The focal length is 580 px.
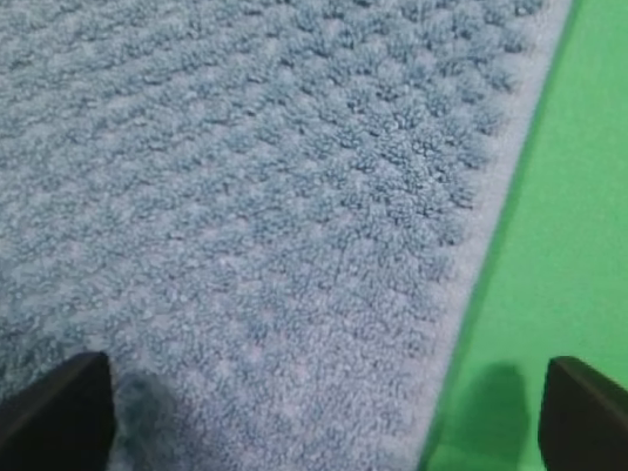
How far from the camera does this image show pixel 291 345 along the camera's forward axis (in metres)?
0.139

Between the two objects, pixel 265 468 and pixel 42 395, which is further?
pixel 265 468

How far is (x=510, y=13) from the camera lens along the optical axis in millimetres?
134

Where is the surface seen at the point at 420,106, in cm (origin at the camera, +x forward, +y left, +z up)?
(13.6, -2.5, 3.0)

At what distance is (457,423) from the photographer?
13.9 cm

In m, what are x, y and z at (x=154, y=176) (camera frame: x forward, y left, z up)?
(0.139, 0.038, 0.014)

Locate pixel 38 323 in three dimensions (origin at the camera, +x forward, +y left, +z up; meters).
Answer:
(0.142, 0.066, -0.021)

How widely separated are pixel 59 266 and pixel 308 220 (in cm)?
6.1

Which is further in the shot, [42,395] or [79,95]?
[79,95]

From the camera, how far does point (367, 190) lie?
138 millimetres

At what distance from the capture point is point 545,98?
0.445 ft

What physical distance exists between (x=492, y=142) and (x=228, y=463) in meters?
0.098

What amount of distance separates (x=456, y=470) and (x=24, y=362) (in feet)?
0.349

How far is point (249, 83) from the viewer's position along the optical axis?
0.138 meters

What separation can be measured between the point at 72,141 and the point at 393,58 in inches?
3.12

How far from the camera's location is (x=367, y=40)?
0.136 meters

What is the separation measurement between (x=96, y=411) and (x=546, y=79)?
0.397 feet

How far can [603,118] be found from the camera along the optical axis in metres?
0.135

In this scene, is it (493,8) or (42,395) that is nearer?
(42,395)

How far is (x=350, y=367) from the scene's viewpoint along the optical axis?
139 millimetres

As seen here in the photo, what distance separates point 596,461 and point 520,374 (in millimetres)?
40
